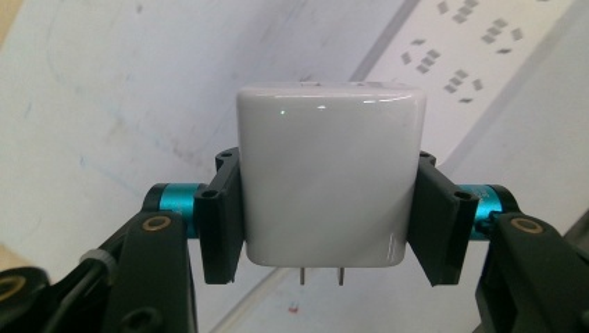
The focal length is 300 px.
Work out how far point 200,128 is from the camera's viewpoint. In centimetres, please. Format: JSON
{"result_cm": 27}
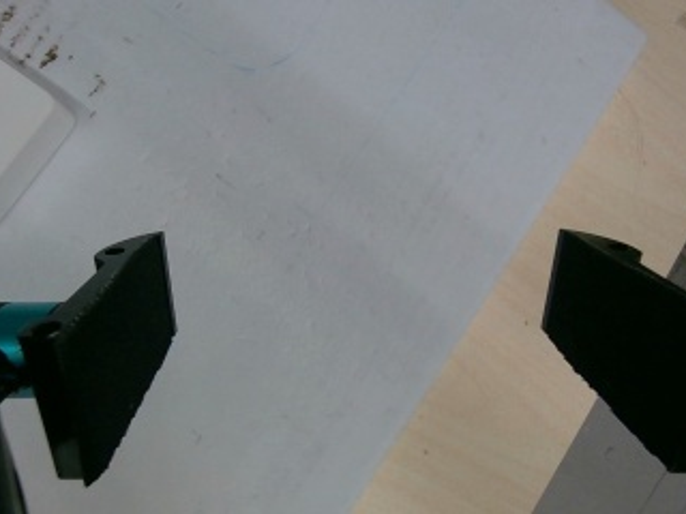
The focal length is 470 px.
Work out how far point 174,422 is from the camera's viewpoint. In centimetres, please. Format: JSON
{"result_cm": 27}
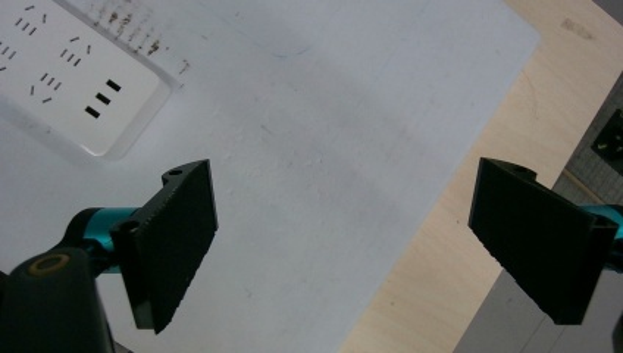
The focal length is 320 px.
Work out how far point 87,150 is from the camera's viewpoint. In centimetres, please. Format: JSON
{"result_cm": 27}
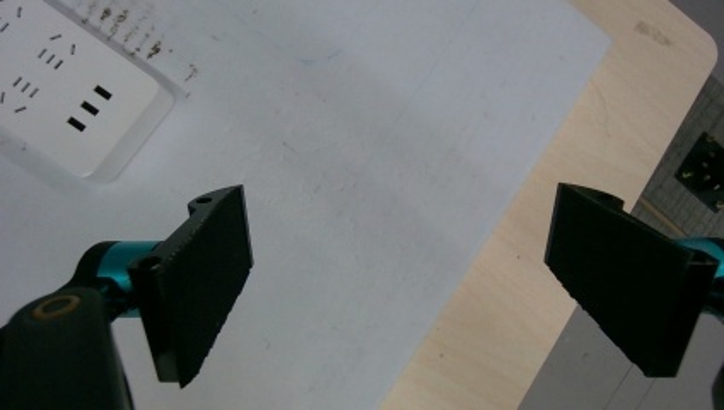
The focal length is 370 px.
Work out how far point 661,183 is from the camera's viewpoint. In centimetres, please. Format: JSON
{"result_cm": 104}
